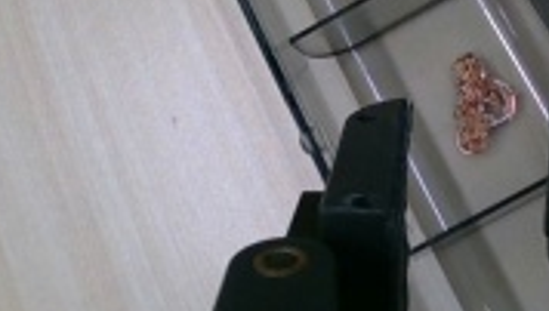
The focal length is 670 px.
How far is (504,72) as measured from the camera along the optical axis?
0.169 m

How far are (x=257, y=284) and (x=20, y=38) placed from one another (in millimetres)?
183

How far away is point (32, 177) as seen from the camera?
219 millimetres

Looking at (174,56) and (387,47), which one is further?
(174,56)

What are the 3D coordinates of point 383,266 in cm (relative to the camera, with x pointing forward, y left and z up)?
(7.3, -1.2, -1.2)

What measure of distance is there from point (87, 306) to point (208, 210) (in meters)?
0.044

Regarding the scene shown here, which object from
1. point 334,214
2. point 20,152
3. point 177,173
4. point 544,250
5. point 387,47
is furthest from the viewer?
point 20,152

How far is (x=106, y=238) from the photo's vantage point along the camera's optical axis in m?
0.208

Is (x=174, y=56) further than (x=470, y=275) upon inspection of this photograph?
Yes

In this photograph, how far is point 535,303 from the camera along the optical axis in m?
0.161

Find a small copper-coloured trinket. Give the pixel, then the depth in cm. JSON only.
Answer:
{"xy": [479, 103], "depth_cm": 16.9}

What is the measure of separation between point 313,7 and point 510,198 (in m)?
0.077

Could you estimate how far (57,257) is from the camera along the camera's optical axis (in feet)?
0.698

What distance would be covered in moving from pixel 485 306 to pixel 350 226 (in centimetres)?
10.7

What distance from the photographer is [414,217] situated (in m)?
0.174

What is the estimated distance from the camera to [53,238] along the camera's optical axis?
0.214 m

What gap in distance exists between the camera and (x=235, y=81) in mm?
198

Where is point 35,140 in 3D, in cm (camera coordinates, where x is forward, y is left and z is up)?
(22.1, 7.0, 0.5)
